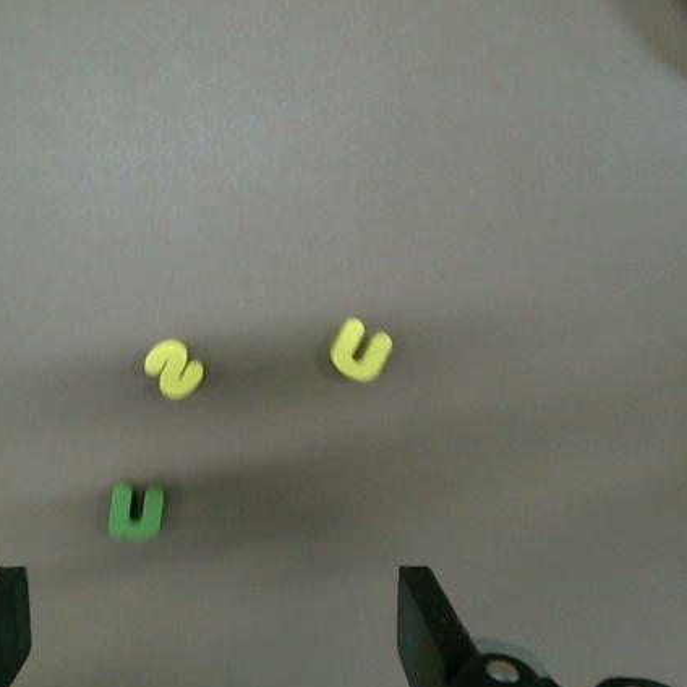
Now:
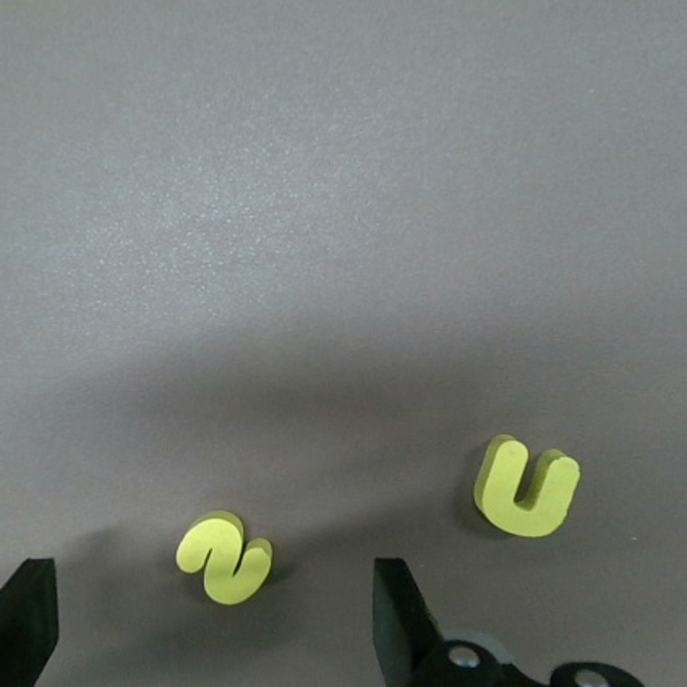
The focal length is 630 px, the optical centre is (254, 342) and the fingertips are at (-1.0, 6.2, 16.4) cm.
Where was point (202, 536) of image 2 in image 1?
[161, 349]
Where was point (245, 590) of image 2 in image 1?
[187, 390]
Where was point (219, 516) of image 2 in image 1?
[174, 341]
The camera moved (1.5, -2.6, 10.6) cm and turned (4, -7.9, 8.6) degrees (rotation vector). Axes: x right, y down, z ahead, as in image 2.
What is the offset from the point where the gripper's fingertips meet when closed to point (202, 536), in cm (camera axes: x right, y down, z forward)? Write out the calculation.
Match in image 1: (161, 349)
Lens distortion: small
Without the rotation = (161, 349) rotated by (-4, 7.9, -8.6) degrees = (253, 400)
Parallax in y = 400 - 536 = -136 px
Pixels from centre = 400 - 342 = 58 px
Depth = (focal length · move down - pixels from centre · move ahead) / parallax = (630 · (-2.6) - 58 · 10.6) / (-136) = (-1638 - 614.8) / (-136) = -2252.8 / (-136) = 16.6 cm
Right of the camera = (x - centre x) · depth / focal length = (202 - 254) · 16.6 / 630 = -1.4 cm
Down from the camera = (y - centre y) · depth / focal length = (536 - 342) · 16.6 / 630 = 5.1 cm
From the fingertips = (right, down, depth) - fingertips = (-1.4, 5.1, 16.6) - (-1.0, 6.2, 16.4) = (-0.4, -1.1, 0.2) cm
Would closing now pinch that exact spot? maybe
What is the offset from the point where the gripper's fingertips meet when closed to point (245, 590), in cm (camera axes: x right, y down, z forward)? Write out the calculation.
Match in image 1: (187, 390)
Lens distortion: small
Without the rotation = (187, 390) rotated by (-4, 7.9, -8.6) degrees = (285, 437)
Parallax in y = 437 - 590 = -153 px
Pixels from centre = 437 - 342 = 95 px
Depth = (focal length · move down - pixels from centre · move ahead) / parallax = (630 · (-2.6) - 95 · 10.6) / (-153) = (-1638 - 1007) / (-153) = -2645 / (-153) = 17.3 cm
Right of the camera = (x - centre x) · depth / focal length = (245 - 254) · 17.3 / 630 = -0.2 cm
Down from the camera = (y - centre y) · depth / focal length = (590 - 342) · 17.3 / 630 = 6.8 cm
From the fingertips = (right, down, depth) - fingertips = (-0.2, 6.8, 17.3) - (-1.0, 6.2, 16.4) = (0.8, 0.6, 0.9) cm
Would closing now pinch that exact spot? maybe
